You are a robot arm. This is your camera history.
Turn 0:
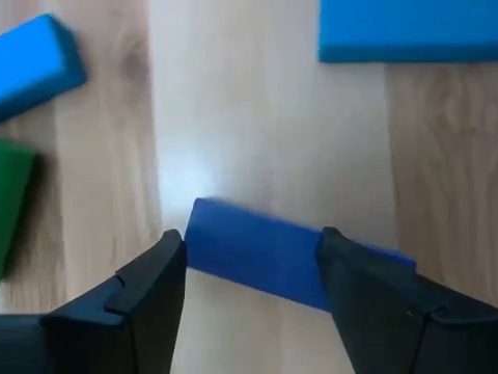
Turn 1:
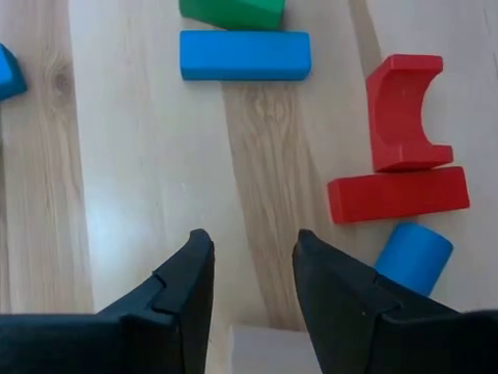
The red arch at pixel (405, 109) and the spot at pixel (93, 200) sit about 188mm from each other.
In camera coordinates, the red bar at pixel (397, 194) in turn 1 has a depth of 193mm.
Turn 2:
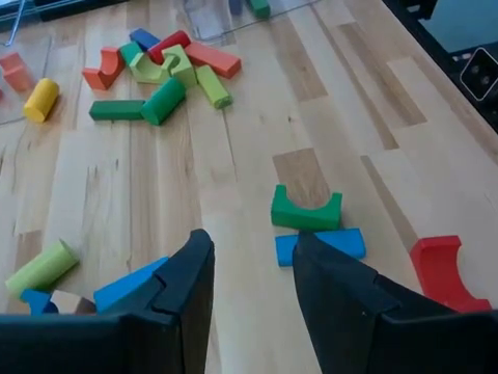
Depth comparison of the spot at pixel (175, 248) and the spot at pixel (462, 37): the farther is the spot at pixel (462, 37).
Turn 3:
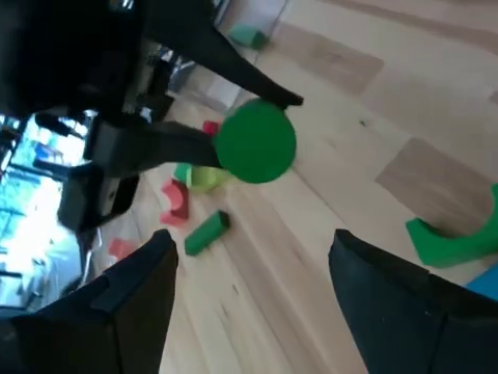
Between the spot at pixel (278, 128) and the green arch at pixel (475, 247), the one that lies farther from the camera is the green arch at pixel (475, 247).
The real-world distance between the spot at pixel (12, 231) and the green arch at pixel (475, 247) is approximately 4367mm.
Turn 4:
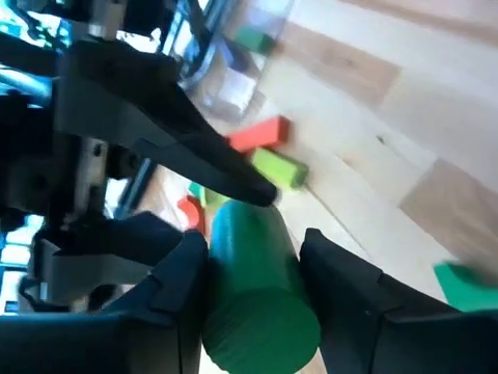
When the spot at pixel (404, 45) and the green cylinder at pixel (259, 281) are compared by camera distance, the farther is the spot at pixel (404, 45).
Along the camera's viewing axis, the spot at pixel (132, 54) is 120mm out.
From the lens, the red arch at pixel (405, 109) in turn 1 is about 203mm away.
